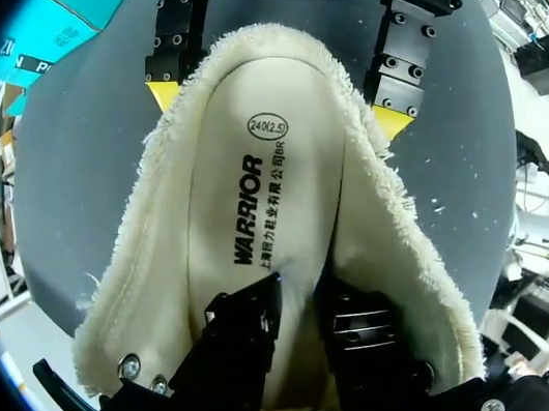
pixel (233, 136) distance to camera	0.096 m
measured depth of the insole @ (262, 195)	0.097 m
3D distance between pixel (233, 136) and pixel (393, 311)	0.098 m
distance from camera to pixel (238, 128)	0.095 m
